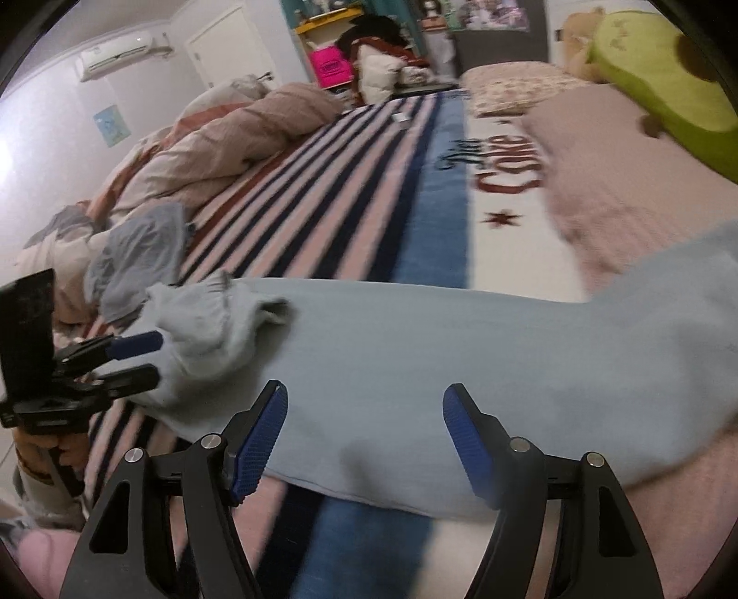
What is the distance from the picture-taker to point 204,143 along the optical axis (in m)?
0.56

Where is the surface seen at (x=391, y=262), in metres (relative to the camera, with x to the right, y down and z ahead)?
(0.028, -0.048, 0.267)

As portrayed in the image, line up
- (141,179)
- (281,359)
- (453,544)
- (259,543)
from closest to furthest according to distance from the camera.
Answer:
(453,544), (259,543), (281,359), (141,179)

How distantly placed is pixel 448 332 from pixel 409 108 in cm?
81.8

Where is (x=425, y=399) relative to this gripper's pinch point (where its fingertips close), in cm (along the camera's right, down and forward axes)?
(3.7, 1.6, 3.4)

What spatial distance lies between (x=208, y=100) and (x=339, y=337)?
2.901 feet

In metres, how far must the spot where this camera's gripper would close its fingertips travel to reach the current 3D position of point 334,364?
0.08

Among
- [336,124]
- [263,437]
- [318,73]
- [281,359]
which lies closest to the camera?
[263,437]

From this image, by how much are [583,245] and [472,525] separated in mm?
223

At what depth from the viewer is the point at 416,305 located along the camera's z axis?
215 mm

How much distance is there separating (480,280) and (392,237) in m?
0.11

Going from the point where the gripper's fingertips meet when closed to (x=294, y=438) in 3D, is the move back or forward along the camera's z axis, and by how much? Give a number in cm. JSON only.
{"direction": "forward", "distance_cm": 4.3}

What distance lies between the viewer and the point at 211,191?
643mm

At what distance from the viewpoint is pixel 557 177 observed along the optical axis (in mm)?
232

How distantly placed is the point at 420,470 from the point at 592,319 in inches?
6.08

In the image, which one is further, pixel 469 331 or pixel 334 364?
pixel 334 364

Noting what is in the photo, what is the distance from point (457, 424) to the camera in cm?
9.4

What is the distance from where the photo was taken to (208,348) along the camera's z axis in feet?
0.72

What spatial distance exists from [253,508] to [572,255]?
316 mm

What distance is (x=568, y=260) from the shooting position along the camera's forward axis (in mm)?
191

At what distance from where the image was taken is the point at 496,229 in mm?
249

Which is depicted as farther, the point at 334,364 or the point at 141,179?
the point at 141,179

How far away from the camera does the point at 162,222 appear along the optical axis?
45.8 centimetres

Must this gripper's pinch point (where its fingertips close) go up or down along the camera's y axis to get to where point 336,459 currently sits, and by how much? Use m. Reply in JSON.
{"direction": "down", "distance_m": 0.053}

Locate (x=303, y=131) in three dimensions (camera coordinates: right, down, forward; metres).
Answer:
(-0.185, -0.578, 0.754)

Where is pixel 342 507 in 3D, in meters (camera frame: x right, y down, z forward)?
(-0.012, 0.116, 0.140)
